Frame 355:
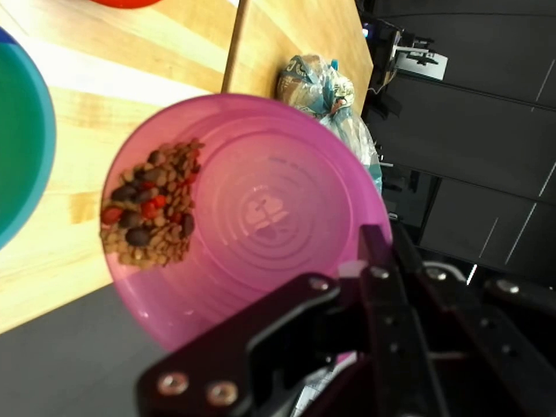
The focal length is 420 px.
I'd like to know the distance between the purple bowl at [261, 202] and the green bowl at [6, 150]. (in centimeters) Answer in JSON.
{"value_cm": 14.1}

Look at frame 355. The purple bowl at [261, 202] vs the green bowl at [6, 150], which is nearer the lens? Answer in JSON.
{"value": "purple bowl"}

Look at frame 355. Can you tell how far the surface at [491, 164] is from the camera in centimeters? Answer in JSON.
{"value_cm": 495.1}

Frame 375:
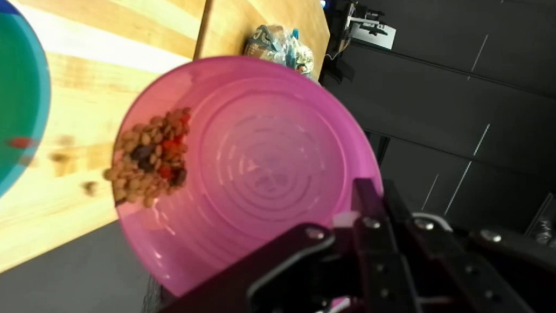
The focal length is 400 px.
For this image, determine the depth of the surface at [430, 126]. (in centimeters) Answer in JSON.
{"value_cm": 522.4}

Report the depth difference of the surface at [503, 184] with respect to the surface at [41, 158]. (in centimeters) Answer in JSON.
{"value_cm": 488.3}

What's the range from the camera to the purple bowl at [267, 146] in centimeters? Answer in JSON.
{"value_cm": 18.6}

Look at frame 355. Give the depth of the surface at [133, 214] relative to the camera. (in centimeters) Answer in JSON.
{"value_cm": 17.6}

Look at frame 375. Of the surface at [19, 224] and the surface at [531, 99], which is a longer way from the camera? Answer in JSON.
{"value": "surface at [531, 99]"}

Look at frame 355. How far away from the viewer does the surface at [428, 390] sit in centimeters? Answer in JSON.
{"value_cm": 7.2}

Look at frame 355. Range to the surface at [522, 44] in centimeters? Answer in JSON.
{"value_cm": 444.5}

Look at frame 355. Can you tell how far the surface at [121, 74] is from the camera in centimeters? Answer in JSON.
{"value_cm": 34.6}

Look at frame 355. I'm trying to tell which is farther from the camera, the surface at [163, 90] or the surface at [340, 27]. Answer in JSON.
{"value": "surface at [340, 27]"}

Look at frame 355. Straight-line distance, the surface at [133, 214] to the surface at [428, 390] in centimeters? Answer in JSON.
{"value_cm": 13.7}

